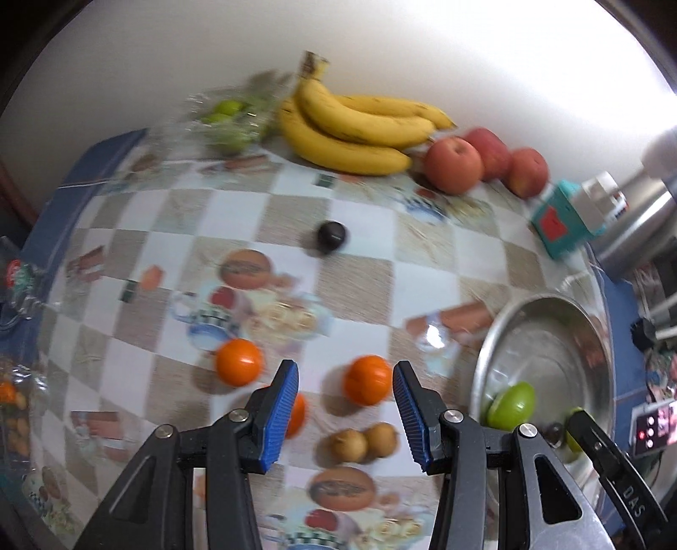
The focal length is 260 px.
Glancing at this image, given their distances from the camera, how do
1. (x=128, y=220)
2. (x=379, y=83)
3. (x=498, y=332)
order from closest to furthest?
(x=498, y=332) → (x=128, y=220) → (x=379, y=83)

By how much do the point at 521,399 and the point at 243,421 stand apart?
20.8 cm

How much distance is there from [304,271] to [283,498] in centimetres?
19.3

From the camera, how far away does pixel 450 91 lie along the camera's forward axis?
26.4 centimetres

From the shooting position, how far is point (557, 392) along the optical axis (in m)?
0.200

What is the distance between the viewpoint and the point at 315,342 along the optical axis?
204mm

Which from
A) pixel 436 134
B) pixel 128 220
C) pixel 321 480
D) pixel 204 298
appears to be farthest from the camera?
pixel 436 134

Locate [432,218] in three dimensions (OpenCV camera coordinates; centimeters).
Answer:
(9.7, -8.7, 26.2)

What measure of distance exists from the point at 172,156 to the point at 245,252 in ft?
0.786

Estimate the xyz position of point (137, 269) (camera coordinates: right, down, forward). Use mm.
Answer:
(-218, -30, 212)

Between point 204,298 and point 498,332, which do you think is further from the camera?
point 204,298

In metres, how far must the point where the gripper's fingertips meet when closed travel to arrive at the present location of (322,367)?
0.071

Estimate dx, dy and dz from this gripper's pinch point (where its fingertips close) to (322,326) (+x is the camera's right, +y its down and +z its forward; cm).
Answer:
(-1.6, -1.2, 7.9)

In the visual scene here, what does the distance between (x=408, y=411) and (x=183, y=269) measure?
0.232 metres

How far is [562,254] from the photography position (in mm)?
254

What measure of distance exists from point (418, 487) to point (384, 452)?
0.182 ft

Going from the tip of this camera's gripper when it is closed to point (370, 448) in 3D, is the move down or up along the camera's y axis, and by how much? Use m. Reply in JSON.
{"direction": "down", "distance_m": 0.070}

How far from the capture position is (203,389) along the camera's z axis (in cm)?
18.0

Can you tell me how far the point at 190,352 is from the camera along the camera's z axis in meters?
0.191

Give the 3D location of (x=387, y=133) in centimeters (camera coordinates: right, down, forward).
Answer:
(4.8, -17.8, 23.9)

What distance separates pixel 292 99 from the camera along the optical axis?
24.1 centimetres

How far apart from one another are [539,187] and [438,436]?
38.9cm

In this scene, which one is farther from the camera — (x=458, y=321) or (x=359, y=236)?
(x=359, y=236)

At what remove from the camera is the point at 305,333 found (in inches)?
8.12

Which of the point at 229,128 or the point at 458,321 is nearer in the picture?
the point at 458,321

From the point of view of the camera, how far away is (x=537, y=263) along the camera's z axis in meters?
0.260

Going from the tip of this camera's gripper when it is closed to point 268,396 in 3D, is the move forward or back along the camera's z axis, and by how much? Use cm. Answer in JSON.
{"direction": "back", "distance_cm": 4.3}
